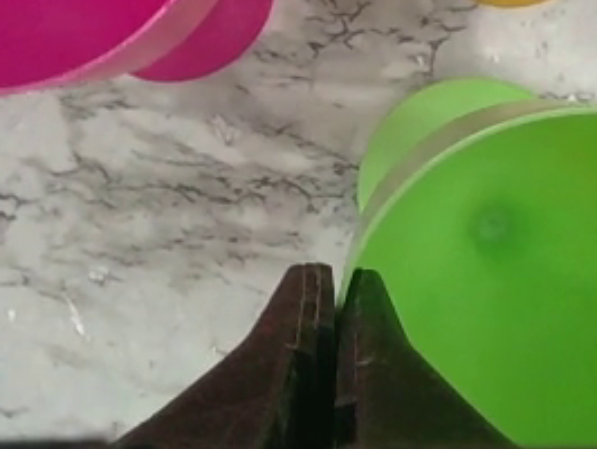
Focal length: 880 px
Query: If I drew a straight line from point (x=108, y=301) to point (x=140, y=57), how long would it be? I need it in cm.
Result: 17.6 centimetres
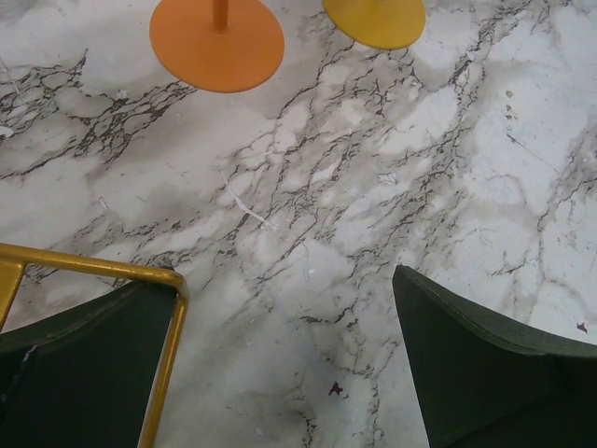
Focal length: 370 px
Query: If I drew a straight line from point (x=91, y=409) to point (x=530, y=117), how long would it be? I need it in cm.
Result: 29.0 centimetres
